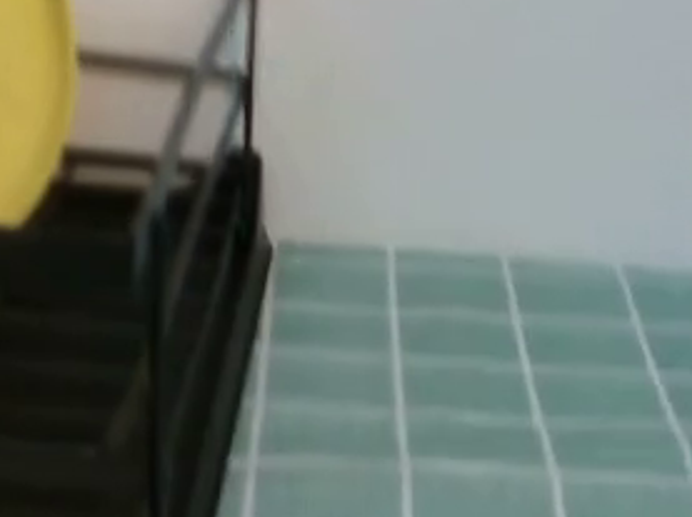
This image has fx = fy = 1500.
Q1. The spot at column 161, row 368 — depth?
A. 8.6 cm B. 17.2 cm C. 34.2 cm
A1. C

